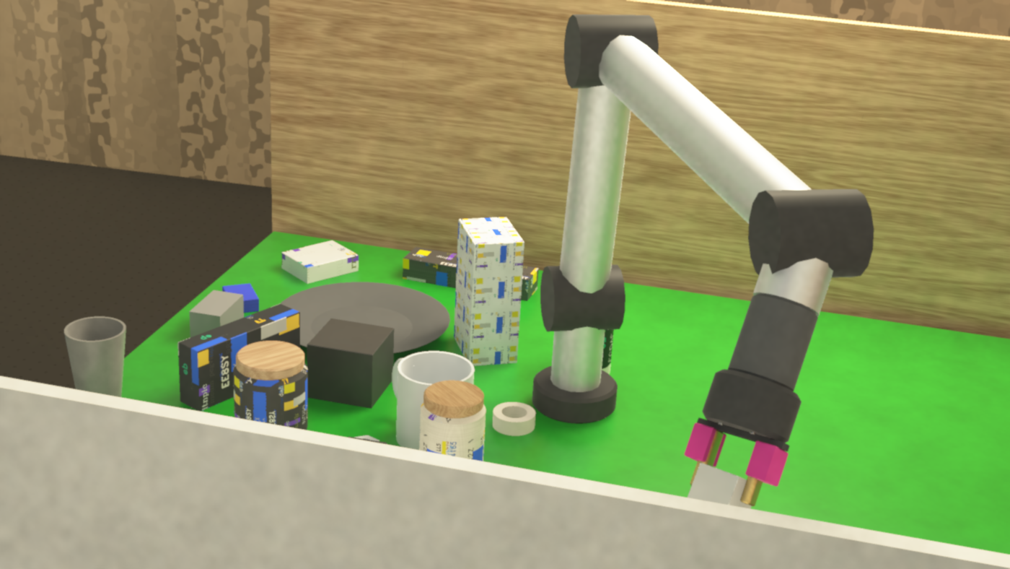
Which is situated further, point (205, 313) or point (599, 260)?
point (205, 313)

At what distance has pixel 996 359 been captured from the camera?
206.3 cm

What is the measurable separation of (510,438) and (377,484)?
1.710 feet

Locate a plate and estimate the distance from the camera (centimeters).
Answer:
(372, 307), 210.6 centimeters

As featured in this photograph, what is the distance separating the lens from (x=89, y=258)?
416.0 cm

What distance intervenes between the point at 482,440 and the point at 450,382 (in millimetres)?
76

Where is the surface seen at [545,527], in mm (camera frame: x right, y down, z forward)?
(34, 209, 1244)

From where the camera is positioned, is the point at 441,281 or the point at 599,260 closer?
the point at 599,260

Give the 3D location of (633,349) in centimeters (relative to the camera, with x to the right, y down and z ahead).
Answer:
(18.0, 9.1, 203.2)

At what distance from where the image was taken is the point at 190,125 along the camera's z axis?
4.765 metres

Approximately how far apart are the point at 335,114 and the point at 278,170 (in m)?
0.145

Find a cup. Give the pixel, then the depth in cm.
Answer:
(97, 354), 174.8 cm

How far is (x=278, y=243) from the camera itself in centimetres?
232.8

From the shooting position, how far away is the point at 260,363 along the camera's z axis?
5.590ft

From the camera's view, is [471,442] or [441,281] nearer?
[471,442]

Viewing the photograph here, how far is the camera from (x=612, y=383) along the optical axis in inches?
73.00

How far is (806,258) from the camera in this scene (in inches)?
51.44

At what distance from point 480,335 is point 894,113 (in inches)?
26.83

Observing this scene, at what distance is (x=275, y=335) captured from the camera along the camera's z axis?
186.6 cm
